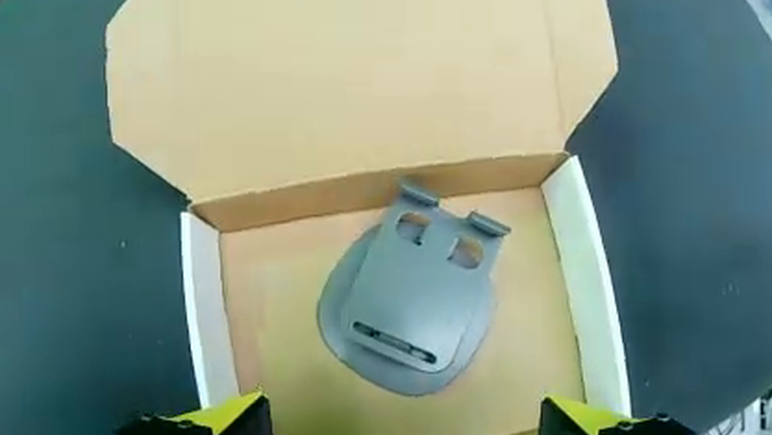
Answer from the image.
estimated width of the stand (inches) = 3
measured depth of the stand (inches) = 7
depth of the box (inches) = 7
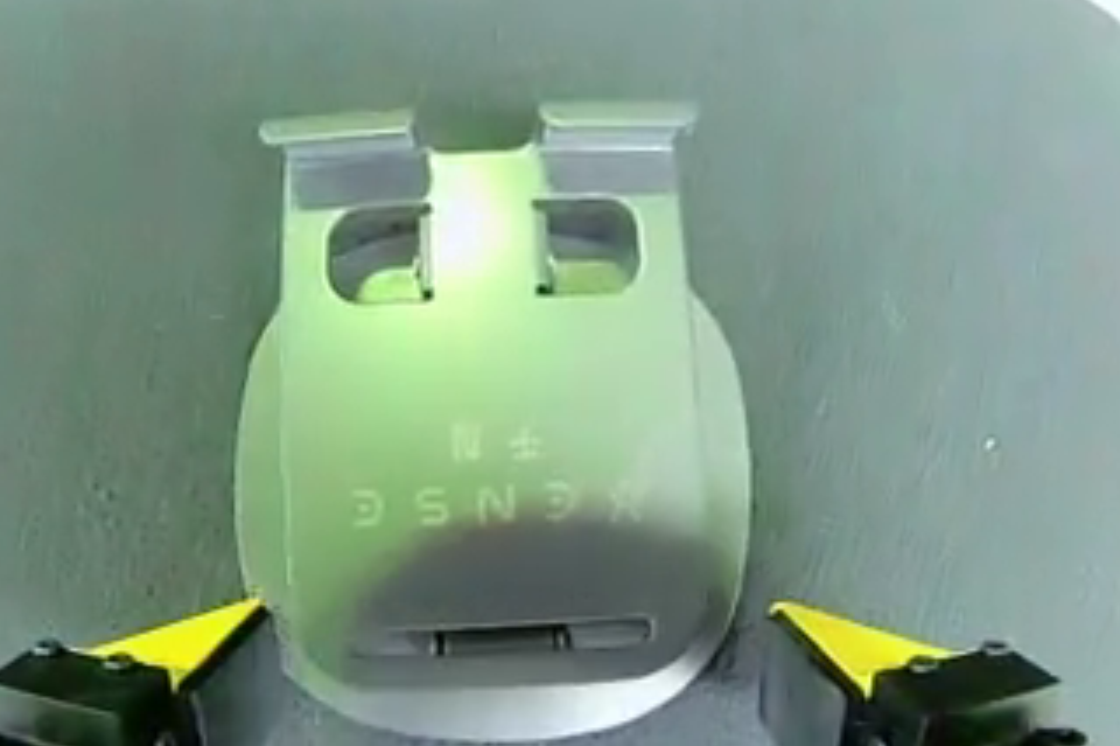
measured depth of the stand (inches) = 4
